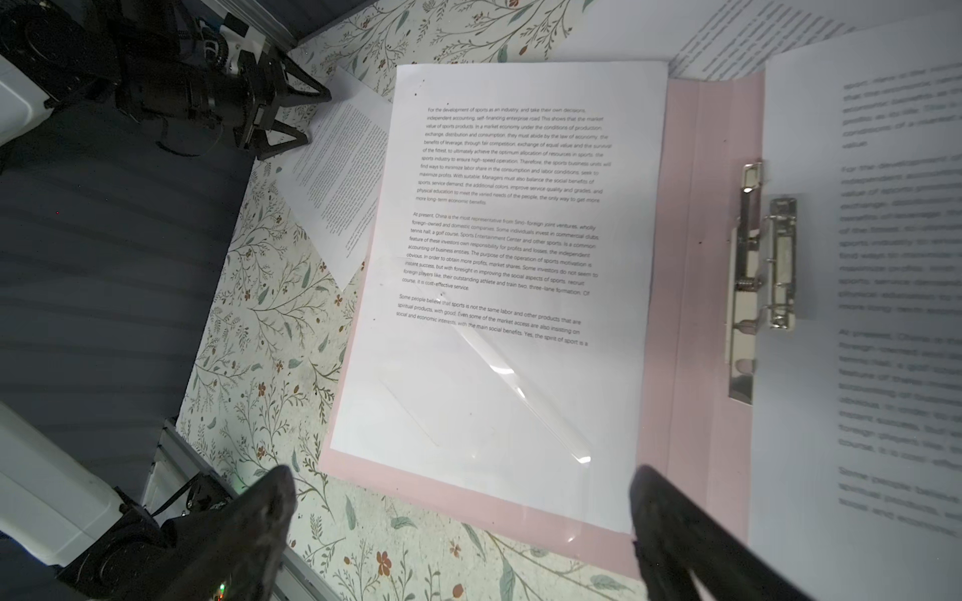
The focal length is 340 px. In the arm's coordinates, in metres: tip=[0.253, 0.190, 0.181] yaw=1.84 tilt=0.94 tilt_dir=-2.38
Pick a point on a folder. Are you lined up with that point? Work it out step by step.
Folder: pixel (692, 312)
Spot straight below the gripper: (595, 442)
Error right in the image: about 0.069 m
Error up in the image: about 0.074 m
Image right, in the arm's axes = (cos(yaw), sin(yaw)) = (cos(1.84), sin(1.84)) = (-0.266, 0.964)
Image up, in the arm's axes = (-sin(yaw), cos(yaw)) = (-0.964, -0.266)
Move = error right * image right + error up * image up = 0.069 * (-0.266, 0.964) + 0.074 * (-0.964, -0.266) = (-0.090, 0.047) m
Target = tip + move = (0.253, 0.190) + (-0.090, 0.047) = (0.163, 0.237) m
Length of the move = sqrt((-0.090)^2 + 0.047^2) = 0.102 m
Lined up (within 0.02 m)? 0.102 >= 0.02, so no
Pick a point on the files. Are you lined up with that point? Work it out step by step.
Files: pixel (500, 364)
Spot straight below the gripper: (595, 442)
Error right in the image: about -0.065 m
Error up in the image: about 0.052 m
Image right, in the arm's axes = (cos(yaw), sin(yaw)) = (cos(1.84), sin(1.84)) = (-0.266, 0.964)
Image up, in the arm's axes = (-sin(yaw), cos(yaw)) = (-0.964, -0.266)
Move = error right * image right + error up * image up = -0.065 * (-0.266, 0.964) + 0.052 * (-0.964, -0.266) = (-0.033, -0.076) m
Target = tip + move = (0.253, 0.190) + (-0.033, -0.076) = (0.220, 0.114) m
Length of the move = sqrt((-0.033)^2 + (-0.076)^2) = 0.083 m
Lined up (within 0.02 m)? 0.083 >= 0.02, so no
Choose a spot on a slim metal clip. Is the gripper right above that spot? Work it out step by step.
Slim metal clip: pixel (749, 281)
Spot straight below the gripper: (595, 442)
Error right in the image: about 0.100 m
Error up in the image: about 0.085 m
Image right, in the arm's axes = (cos(yaw), sin(yaw)) = (cos(1.84), sin(1.84)) = (-0.266, 0.964)
Image up, in the arm's axes = (-sin(yaw), cos(yaw)) = (-0.964, -0.266)
Move = error right * image right + error up * image up = 0.100 * (-0.266, 0.964) + 0.085 * (-0.964, -0.266) = (-0.109, 0.074) m
Target = tip + move = (0.253, 0.190) + (-0.109, 0.074) = (0.144, 0.264) m
Length of the move = sqrt((-0.109)^2 + 0.074^2) = 0.132 m
Lined up (within 0.02 m)? 0.132 >= 0.02, so no
